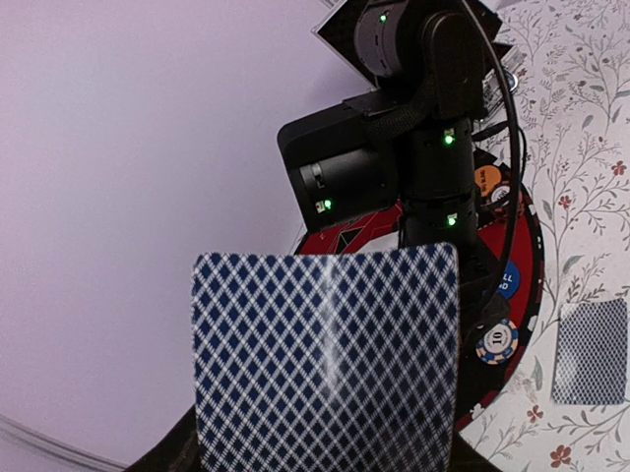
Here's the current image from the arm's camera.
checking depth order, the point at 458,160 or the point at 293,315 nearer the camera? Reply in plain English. The point at 293,315.
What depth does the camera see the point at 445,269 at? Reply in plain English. It's about 7.1 cm away.
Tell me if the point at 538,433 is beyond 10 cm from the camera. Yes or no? Yes
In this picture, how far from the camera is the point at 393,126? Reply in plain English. 17.3 cm or so.
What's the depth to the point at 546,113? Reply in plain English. About 34.6 cm from the camera.
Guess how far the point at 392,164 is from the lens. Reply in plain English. The camera is 18.8 cm from the point at 392,164.
